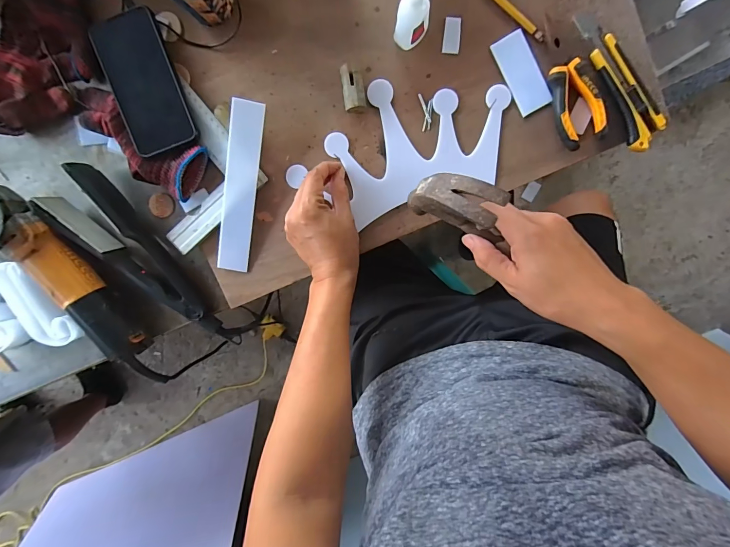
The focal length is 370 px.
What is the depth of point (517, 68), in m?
0.437
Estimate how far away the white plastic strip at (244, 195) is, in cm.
46.3
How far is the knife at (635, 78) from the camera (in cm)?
42.3
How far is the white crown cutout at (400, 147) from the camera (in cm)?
45.7
